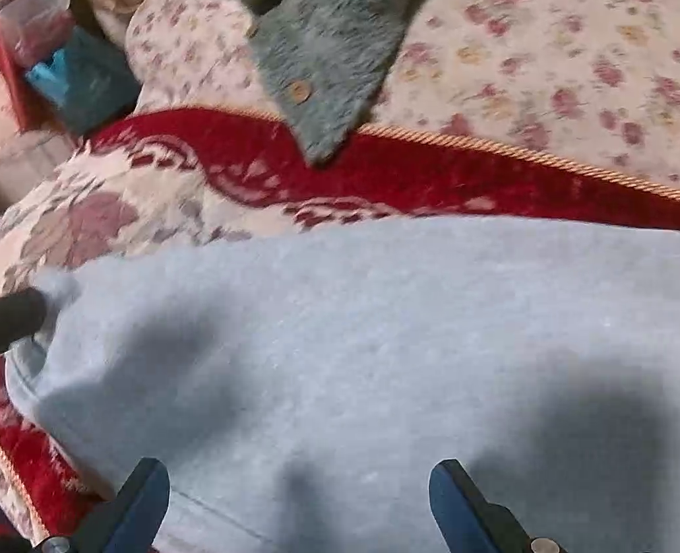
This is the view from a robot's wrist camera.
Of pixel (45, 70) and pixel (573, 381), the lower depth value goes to pixel (573, 381).
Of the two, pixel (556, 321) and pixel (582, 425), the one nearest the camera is pixel (582, 425).
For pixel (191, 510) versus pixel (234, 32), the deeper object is pixel (234, 32).
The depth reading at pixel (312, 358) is 200 mm.
